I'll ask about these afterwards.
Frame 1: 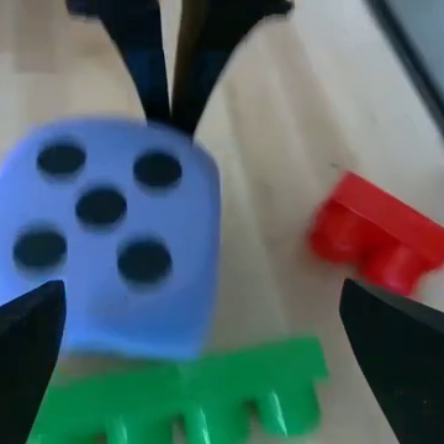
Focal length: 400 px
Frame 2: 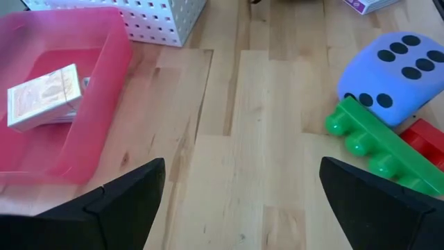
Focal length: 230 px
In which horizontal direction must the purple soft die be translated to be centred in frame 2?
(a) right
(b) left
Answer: (b)
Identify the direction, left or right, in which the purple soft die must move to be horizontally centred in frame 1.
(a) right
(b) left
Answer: (a)
